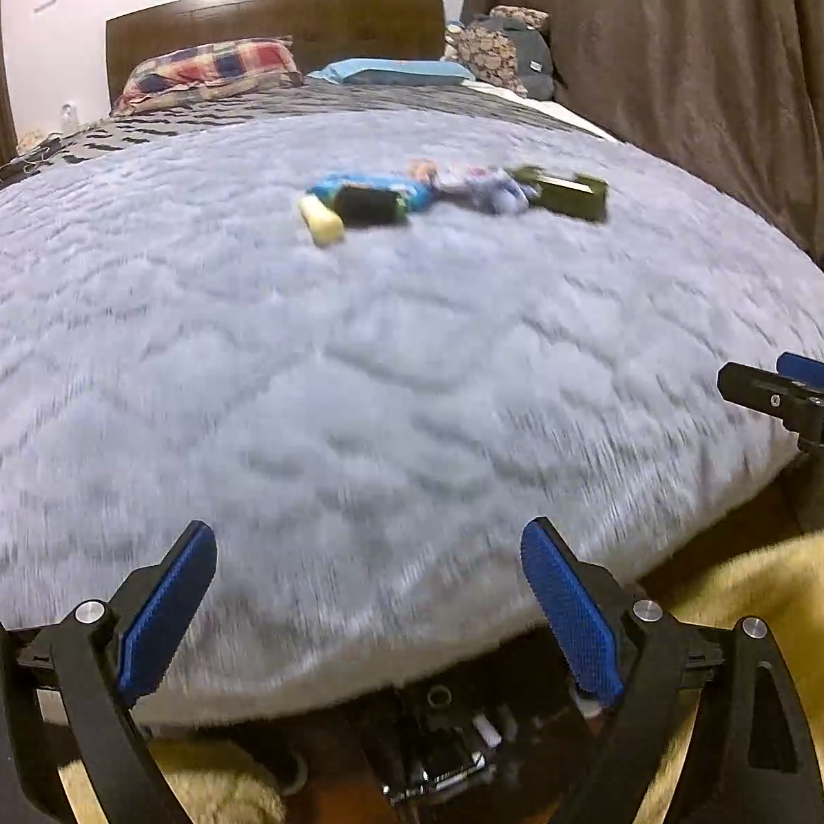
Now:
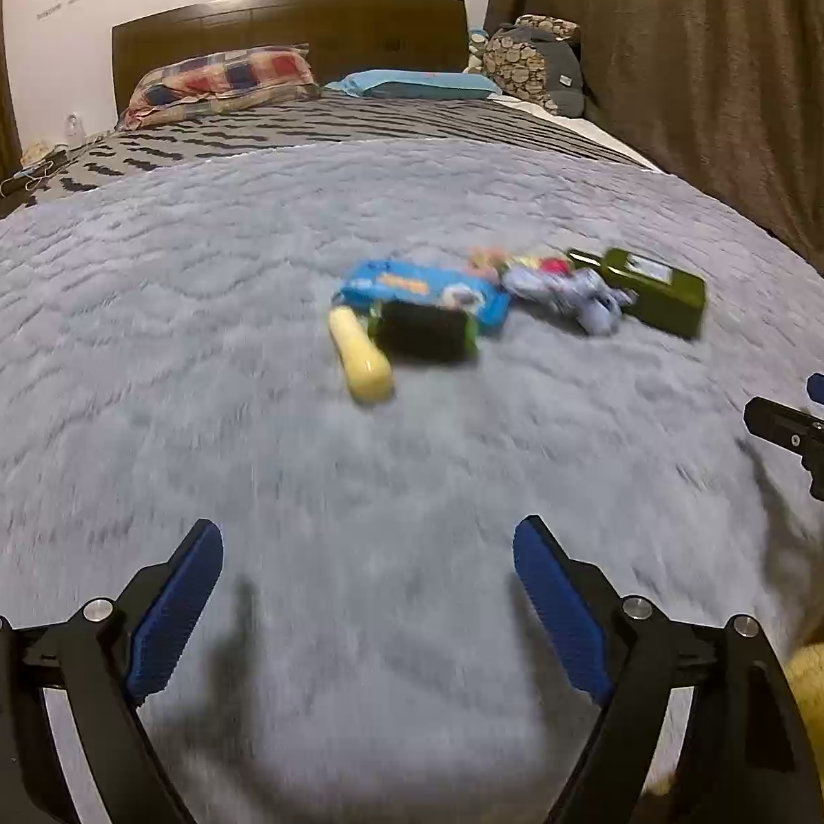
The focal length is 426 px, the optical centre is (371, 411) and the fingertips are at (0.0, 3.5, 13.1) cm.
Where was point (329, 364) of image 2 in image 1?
[299, 228]
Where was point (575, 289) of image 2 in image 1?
[486, 180]
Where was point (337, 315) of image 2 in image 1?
[306, 200]
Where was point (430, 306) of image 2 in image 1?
[372, 189]
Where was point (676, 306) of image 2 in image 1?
[577, 196]
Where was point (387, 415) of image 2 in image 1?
[339, 251]
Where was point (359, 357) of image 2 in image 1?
[320, 216]
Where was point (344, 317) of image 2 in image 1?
[310, 200]
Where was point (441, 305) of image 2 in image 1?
[383, 193]
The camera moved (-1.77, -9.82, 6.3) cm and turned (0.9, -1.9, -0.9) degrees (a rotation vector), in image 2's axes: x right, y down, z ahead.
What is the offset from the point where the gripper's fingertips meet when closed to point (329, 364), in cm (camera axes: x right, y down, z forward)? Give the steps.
Match in image 1: (299, 228)
Lens distortion: too large to triangulate
Estimated depth ≈ 20.9 cm
Right of the camera = (x − centre x) × depth / focal length = (329 − 371) × 20.9 / 426 = -2.1 cm
Down from the camera = (y − centre y) × depth / focal length = (364 − 411) × 20.9 / 426 = -2.3 cm
Offset = (right, down, depth) − fingertips = (-2.1, -2.3, 20.9) − (0.0, 3.5, 13.1) = (-2.1, -5.8, 7.8) cm
Between the fingers? no
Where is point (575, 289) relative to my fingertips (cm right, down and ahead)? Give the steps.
Match in image 1: (486, 180)
Lens distortion: too large to triangulate
Estimated depth ≈ 21.4 cm
Right of the camera ≈ 11.5 cm
Down from the camera ≈ -6.9 cm
Offset = (right, down, depth) − fingertips = (11.5, -6.9, 21.4) − (0.0, 3.5, 13.1) = (11.5, -10.4, 8.3) cm
Between the fingers? no
